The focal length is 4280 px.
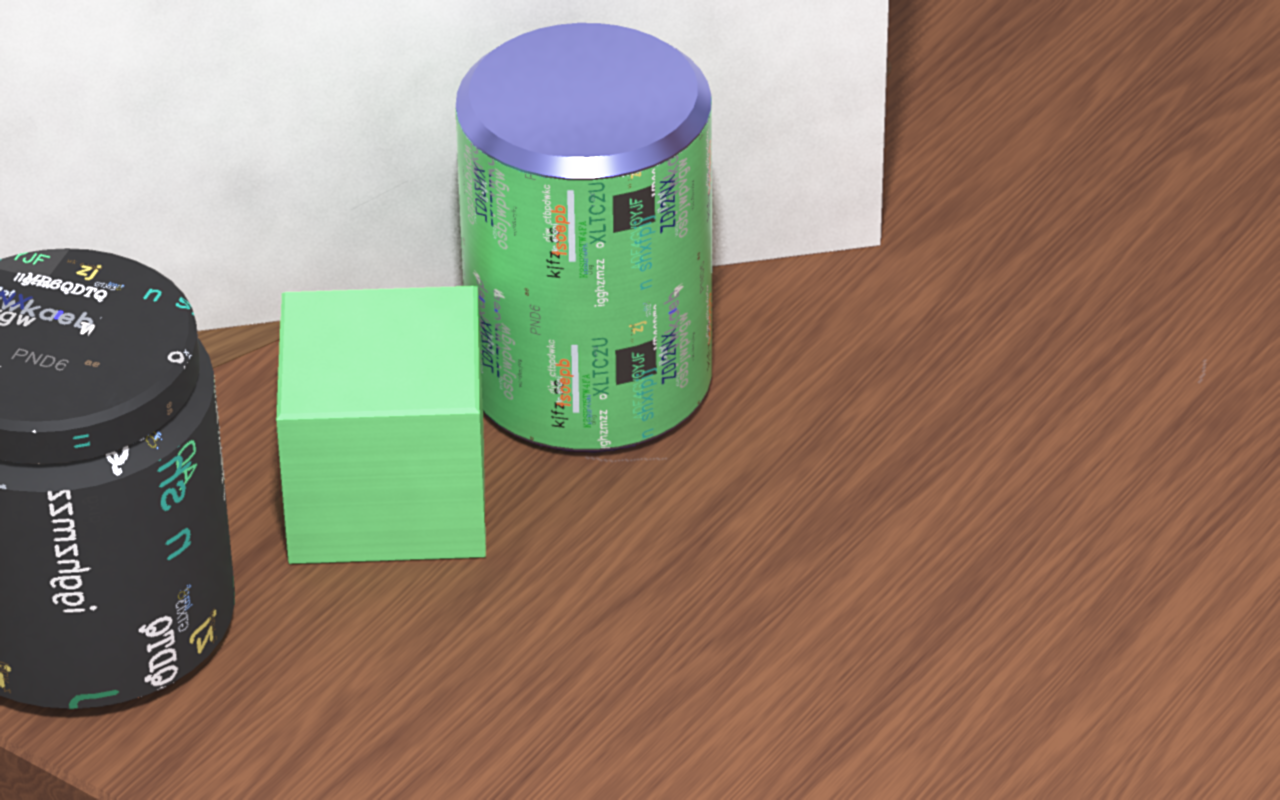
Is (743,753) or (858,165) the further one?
(858,165)

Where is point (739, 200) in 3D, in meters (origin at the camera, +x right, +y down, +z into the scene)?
(0.031, -0.062, 1.332)

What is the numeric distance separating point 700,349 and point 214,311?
0.156 m

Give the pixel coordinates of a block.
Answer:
(381, 424)

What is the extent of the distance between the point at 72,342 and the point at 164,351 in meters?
0.025

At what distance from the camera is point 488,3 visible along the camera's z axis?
1.266 m

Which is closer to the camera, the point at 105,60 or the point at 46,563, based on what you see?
the point at 46,563

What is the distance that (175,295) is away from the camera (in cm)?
116.9

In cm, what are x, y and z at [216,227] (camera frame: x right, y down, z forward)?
(-12.9, -5.2, 130.0)

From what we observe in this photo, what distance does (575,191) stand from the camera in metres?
1.211

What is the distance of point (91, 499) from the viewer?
1142mm

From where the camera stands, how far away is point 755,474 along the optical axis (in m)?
1.271

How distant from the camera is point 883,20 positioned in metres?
1.297

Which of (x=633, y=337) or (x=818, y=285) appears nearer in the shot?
(x=633, y=337)

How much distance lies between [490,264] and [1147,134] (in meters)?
0.264

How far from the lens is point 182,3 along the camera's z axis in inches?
49.05

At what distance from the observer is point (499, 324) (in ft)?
4.119

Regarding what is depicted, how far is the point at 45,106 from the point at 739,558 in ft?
0.799
